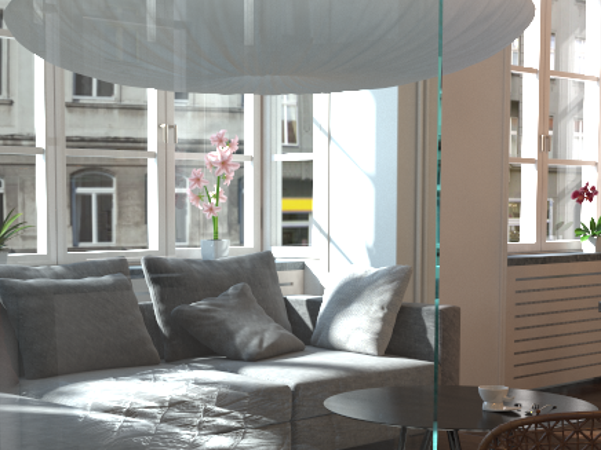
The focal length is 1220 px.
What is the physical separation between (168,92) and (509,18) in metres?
1.41

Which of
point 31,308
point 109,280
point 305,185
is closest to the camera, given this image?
point 305,185

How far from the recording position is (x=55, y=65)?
225cm

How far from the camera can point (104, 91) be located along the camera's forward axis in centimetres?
215

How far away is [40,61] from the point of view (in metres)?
2.28

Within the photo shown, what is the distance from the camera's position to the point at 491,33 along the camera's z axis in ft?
10.5

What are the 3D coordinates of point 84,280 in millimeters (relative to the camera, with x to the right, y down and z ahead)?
(-393, 100, 2199)

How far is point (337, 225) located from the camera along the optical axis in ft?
5.83

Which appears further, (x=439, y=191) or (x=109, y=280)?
(x=109, y=280)

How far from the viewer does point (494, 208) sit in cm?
675

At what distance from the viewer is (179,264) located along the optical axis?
79.4 inches

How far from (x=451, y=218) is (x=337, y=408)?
4.75 meters

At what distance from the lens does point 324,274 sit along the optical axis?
5.89 ft

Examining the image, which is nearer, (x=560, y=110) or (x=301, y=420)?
(x=301, y=420)

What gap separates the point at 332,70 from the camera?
1.78 meters

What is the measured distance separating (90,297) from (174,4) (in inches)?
21.6

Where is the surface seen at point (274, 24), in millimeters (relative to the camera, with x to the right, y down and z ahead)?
(-40, -300, 1861)

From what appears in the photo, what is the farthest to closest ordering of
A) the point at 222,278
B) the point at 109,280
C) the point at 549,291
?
the point at 549,291
the point at 109,280
the point at 222,278

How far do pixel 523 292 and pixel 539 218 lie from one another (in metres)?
0.64

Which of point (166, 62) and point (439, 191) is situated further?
point (166, 62)

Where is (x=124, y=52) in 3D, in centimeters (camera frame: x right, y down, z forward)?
(-30, -29, 211)

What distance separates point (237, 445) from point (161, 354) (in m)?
0.23

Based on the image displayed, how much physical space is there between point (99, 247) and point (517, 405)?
207 cm
